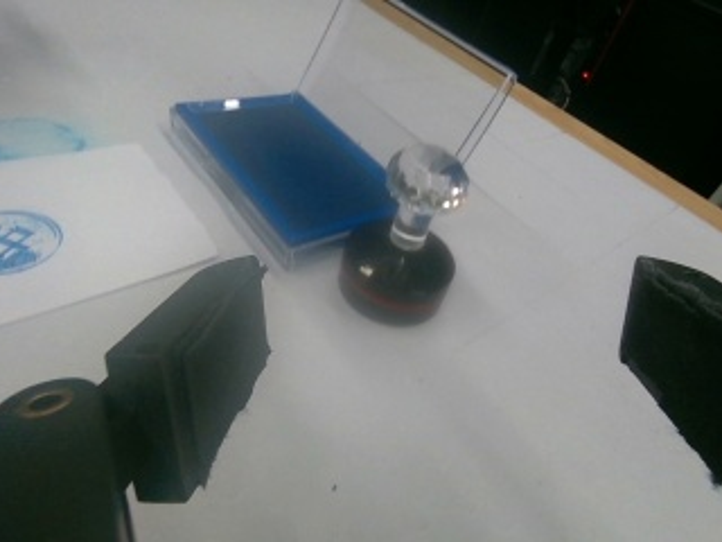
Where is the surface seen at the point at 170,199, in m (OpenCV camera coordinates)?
(-0.095, -0.036, 0.256)

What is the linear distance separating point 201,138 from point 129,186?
46 millimetres

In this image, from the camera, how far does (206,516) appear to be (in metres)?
0.153

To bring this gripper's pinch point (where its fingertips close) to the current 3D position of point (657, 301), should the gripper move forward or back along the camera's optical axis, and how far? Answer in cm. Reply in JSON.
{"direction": "back", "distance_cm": 3.0}

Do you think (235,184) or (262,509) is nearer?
(262,509)

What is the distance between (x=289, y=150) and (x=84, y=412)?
243 mm

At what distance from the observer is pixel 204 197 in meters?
0.263

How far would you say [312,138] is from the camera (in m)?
0.303

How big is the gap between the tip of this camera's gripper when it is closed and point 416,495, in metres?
0.092

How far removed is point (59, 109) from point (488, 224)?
0.259 metres

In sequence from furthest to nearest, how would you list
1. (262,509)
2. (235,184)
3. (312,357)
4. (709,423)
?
(235,184)
(312,357)
(262,509)
(709,423)

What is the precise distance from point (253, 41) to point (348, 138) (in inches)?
7.30

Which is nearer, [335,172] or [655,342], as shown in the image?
[655,342]

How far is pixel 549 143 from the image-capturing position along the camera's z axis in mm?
414

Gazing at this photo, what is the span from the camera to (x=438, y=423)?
0.626ft

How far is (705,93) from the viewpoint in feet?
4.744

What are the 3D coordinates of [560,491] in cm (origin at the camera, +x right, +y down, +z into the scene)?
(7.6, 8.4, 17.9)

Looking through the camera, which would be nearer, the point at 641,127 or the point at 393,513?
the point at 393,513

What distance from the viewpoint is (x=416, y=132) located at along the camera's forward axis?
0.943ft

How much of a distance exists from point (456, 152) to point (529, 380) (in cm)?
13.0

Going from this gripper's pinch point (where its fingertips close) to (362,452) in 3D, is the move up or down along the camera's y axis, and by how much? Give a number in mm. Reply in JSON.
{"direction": "down", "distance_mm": 59}

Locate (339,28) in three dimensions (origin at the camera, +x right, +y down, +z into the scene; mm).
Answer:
(-13, -157, 319)

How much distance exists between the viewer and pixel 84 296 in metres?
0.203

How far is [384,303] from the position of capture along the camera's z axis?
0.215 m

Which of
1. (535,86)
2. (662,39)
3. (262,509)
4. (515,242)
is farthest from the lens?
(535,86)

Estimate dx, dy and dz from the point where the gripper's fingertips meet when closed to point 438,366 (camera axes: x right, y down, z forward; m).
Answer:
(0.015, 0.035, 0.100)

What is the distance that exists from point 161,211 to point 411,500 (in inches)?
6.97
